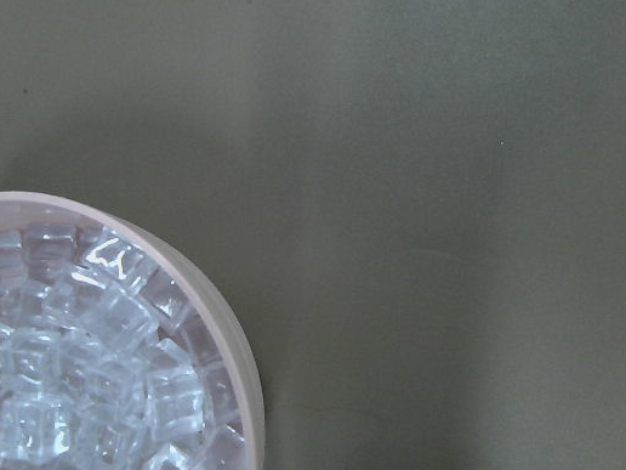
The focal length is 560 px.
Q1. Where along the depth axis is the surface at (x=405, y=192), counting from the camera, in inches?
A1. The surface at (x=405, y=192) sits about 11.0 in away.

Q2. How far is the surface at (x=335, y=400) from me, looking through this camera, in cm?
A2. I'd say 29.0 cm.

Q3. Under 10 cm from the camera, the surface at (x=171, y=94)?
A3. no

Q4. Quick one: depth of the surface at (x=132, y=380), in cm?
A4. 24.8 cm from the camera.

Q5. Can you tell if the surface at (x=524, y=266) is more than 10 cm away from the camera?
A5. yes

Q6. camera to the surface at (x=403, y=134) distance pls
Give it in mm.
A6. Roughly 277 mm from the viewpoint.

